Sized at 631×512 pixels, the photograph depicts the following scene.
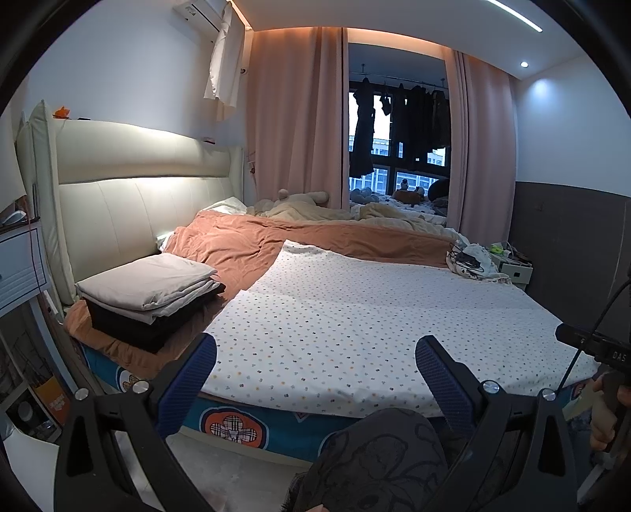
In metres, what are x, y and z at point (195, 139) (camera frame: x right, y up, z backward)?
(-0.761, 0.839, -1.280)

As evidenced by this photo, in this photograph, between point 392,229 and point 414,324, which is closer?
point 414,324

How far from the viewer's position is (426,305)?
2.387ft

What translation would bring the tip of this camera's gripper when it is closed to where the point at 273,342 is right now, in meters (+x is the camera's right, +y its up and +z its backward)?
(-0.084, -0.124, -0.370)

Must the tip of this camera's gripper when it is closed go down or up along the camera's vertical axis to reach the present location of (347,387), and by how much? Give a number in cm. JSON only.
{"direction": "down", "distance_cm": 17.8}

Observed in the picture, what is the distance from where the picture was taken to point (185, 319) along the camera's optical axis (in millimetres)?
519

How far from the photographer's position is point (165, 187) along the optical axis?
1.026 m

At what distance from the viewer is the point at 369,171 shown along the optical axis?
2205 millimetres

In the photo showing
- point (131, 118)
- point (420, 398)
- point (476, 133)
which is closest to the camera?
point (420, 398)

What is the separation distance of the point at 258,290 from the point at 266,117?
168.0 centimetres

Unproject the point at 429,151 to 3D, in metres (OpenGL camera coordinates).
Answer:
(1.219, 1.226, -2.109)

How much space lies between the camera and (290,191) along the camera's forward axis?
75.91 inches

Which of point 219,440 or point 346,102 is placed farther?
point 346,102

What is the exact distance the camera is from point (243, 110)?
5.677 feet

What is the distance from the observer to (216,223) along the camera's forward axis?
1.199m

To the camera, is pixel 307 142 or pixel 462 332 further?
pixel 307 142

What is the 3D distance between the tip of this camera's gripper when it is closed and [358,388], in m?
0.329

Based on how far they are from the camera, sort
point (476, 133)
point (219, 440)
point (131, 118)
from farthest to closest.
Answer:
1. point (476, 133)
2. point (131, 118)
3. point (219, 440)

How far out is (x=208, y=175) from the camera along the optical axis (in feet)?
4.864

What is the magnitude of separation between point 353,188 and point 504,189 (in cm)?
158.6

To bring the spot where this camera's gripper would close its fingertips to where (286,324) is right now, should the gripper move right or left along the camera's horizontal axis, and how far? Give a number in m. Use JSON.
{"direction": "left", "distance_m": 0.062}

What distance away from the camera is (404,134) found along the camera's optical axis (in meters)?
2.146

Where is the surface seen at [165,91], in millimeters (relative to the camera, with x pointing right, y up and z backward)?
(-847, 1023, -927)

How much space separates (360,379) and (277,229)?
91.5 centimetres

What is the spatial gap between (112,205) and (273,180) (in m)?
1.394

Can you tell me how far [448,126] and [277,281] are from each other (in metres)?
2.306

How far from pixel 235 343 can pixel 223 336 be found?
0.039 metres
